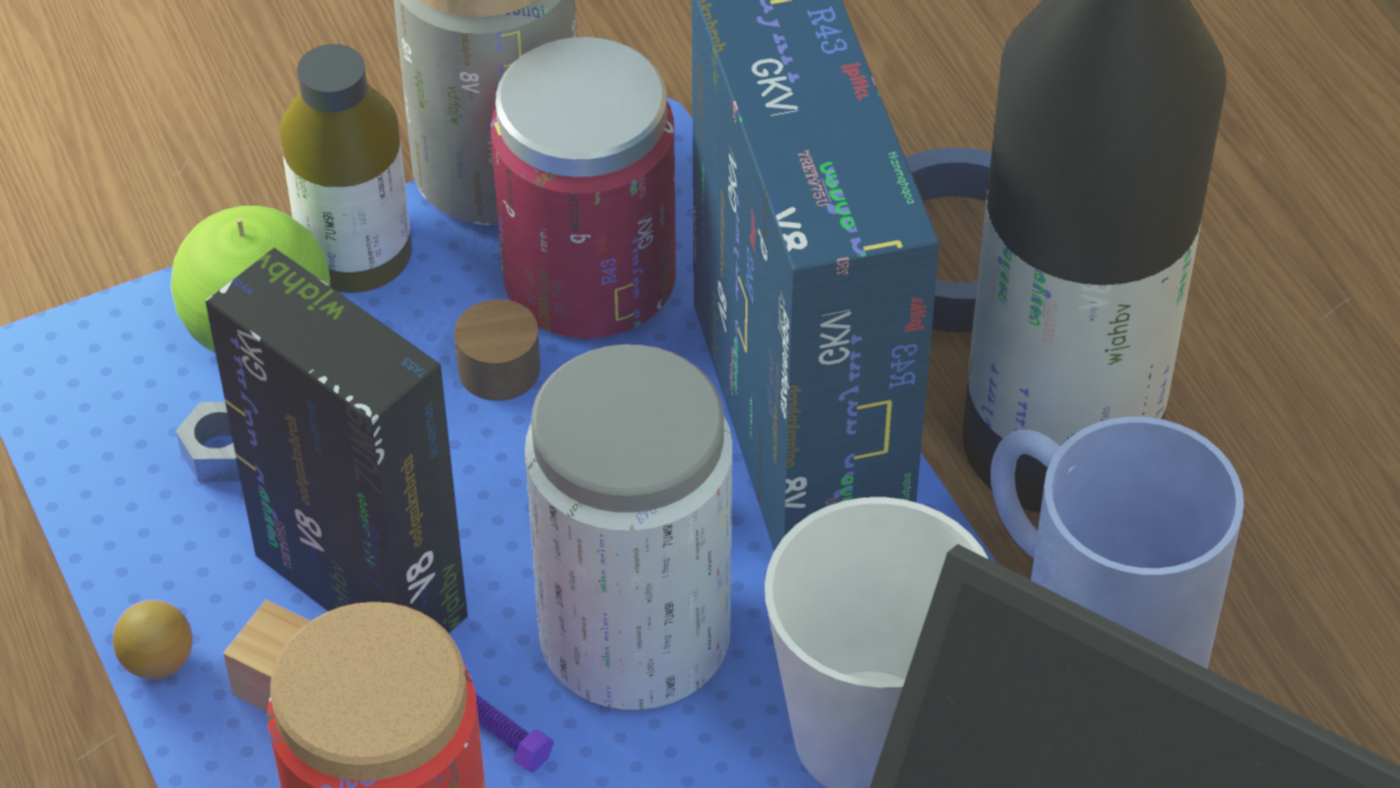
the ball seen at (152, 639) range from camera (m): 1.26
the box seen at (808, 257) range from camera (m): 1.16
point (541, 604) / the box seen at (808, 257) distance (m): 0.20
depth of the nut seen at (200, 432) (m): 1.36
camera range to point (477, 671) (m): 1.29
